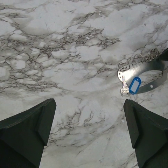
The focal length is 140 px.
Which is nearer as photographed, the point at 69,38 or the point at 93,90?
the point at 93,90

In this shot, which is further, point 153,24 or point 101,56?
point 153,24

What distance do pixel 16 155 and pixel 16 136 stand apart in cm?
1.1

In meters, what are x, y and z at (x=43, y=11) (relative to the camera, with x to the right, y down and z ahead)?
(-0.101, -0.184, 0.356)

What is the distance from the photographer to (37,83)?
30.6cm

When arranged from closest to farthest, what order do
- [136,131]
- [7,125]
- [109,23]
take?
[7,125]
[136,131]
[109,23]

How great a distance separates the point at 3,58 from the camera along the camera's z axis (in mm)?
311

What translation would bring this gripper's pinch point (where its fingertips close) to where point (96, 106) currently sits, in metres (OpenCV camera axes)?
(0.023, 0.031, 0.160)

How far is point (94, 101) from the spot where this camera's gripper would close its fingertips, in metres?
0.165

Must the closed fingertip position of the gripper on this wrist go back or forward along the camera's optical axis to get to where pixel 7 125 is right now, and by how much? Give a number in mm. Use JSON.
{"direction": "back", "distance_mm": 68}

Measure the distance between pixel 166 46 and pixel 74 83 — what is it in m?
0.293

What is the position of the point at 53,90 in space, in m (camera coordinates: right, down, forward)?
(-0.065, 0.015, 0.306)

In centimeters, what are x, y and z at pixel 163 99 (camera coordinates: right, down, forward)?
(20.7, 4.0, 33.6)

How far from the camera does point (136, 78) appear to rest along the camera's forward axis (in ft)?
1.110

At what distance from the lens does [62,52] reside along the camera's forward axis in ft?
1.093

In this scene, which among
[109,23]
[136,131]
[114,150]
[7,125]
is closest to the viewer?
[7,125]

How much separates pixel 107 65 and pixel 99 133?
162mm

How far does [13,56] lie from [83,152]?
257 millimetres

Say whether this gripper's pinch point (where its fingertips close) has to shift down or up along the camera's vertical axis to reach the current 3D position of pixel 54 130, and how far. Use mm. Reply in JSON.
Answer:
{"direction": "down", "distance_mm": 75}

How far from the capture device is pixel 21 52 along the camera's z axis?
0.320m

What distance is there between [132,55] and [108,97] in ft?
0.447

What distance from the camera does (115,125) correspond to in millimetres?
304

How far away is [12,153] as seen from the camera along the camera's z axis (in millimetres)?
77

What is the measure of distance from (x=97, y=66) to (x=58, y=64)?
92mm

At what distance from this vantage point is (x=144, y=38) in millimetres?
378

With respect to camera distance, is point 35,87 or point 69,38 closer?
point 35,87

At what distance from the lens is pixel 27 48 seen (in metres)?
0.324
